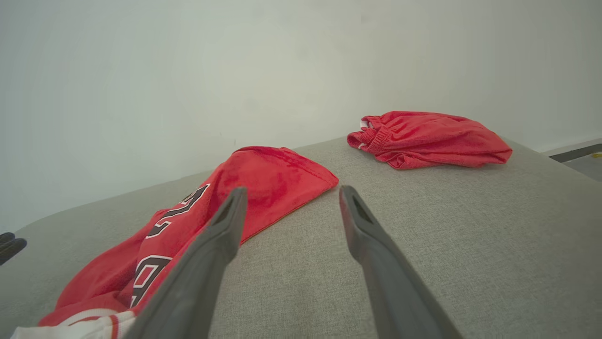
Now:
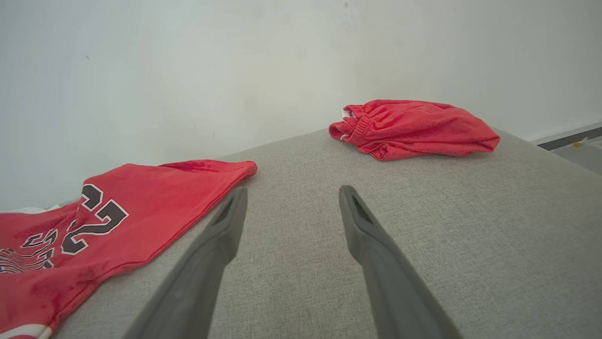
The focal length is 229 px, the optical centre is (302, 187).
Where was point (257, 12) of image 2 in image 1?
[280, 27]
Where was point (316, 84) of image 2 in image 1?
[334, 93]
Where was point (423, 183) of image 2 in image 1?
[438, 191]
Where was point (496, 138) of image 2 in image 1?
[509, 151]
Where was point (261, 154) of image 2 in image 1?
hidden
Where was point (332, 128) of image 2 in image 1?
[350, 137]
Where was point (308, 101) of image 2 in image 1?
[325, 110]
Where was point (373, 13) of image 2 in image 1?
[390, 27]
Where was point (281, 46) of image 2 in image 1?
[302, 58]
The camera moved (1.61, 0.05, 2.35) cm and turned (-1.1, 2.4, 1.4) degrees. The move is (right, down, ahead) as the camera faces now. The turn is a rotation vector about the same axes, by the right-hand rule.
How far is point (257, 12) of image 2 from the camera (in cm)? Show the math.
Match in image 1: (280, 27)
Lens distortion: small
Corrected for the turn = (280, 27) rotated by (1.1, -2.4, -1.4) degrees = (266, 20)
Disparity in x = 266 − 257 = 9 px, too small to triangulate
Estimated depth ≈ 47.5 cm
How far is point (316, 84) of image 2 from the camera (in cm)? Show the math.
Match in image 1: (334, 93)
Lens distortion: small
Corrected for the turn = (334, 93) rotated by (1.1, -2.4, -1.4) degrees = (322, 88)
Disparity in x = 322 − 316 = 6 px, too small to triangulate
Estimated depth ≈ 55.8 cm
